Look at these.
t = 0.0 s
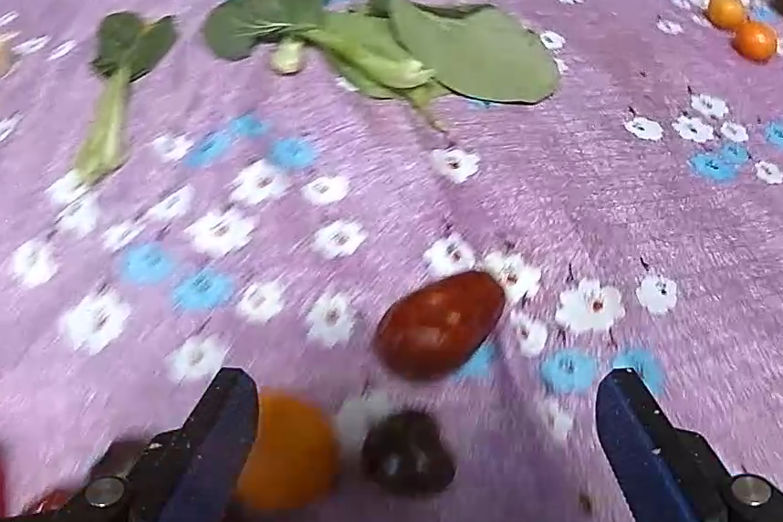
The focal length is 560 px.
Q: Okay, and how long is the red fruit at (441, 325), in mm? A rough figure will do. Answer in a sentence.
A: I make the red fruit at (441, 325) about 49 mm.
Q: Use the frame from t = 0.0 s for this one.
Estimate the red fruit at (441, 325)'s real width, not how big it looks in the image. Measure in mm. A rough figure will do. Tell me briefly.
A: Something like 28 mm.
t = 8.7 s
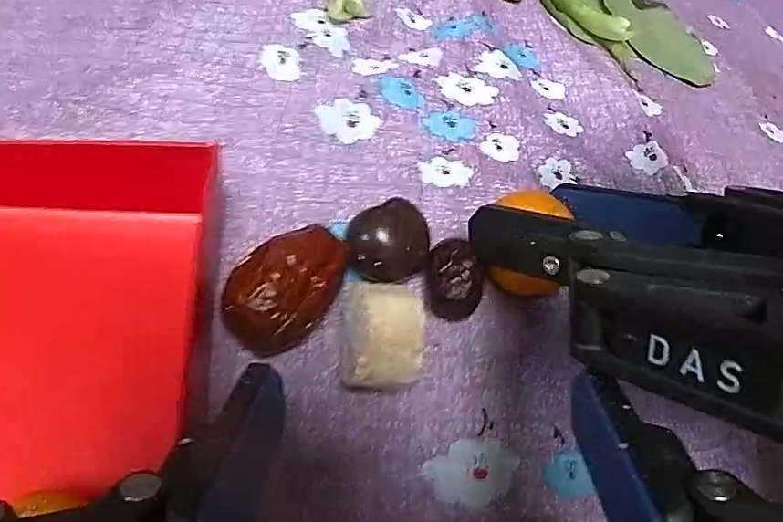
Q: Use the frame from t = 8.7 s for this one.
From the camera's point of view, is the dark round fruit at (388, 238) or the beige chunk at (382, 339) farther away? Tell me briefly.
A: the dark round fruit
